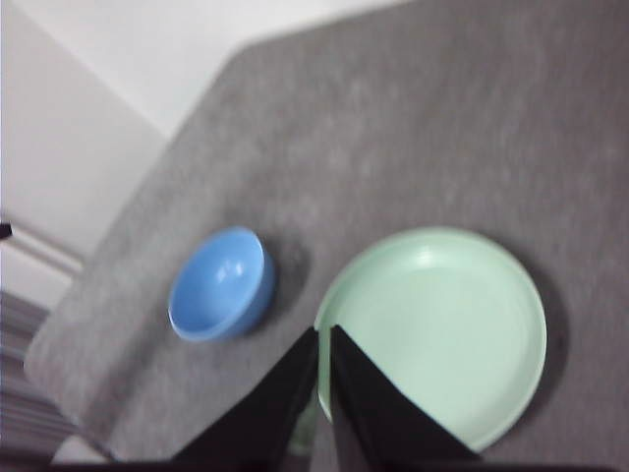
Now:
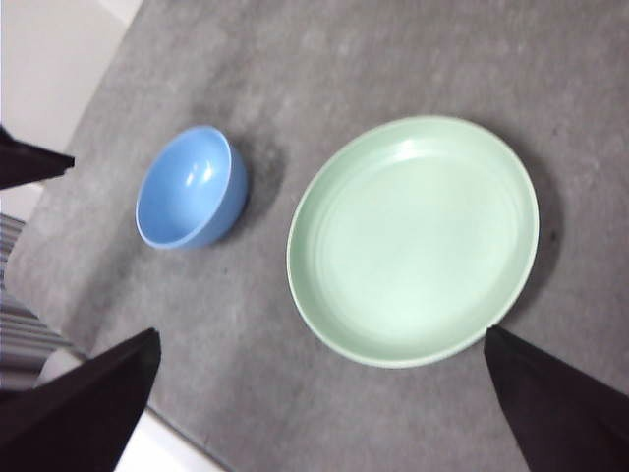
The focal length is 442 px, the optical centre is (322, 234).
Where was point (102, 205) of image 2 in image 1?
[132, 295]
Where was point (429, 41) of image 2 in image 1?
[441, 167]
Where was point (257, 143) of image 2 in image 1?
[285, 244]
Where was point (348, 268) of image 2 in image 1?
hidden
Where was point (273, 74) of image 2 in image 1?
[302, 186]
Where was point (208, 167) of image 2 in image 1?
[240, 265]
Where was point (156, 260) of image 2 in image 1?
[180, 350]
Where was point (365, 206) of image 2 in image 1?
[385, 306]
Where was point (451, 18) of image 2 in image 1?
[459, 149]
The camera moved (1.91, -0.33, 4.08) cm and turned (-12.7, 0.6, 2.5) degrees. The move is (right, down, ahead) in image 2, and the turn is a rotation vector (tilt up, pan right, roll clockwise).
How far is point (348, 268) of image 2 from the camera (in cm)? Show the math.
In image 1: hidden, so can't triangulate
Estimated depth ~ 36.9 cm
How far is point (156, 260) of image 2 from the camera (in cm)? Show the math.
In image 1: (180, 350)
Lens distortion: small
Corrected for the turn = (180, 350) rotated by (12.7, -0.6, -2.5) degrees = (183, 256)
Shift in x = 183 - 156 = 27 px
Pixels from centre = 183 - 322 = -139 px
Depth = (focal length * move right - pixels from centre * move ahead) / shift = (442 * 1.91 - (-139) * 4.08) / 27 = (844.22 - (-567.12)) / 27 = 1411.34 / 27 = 52.3 cm
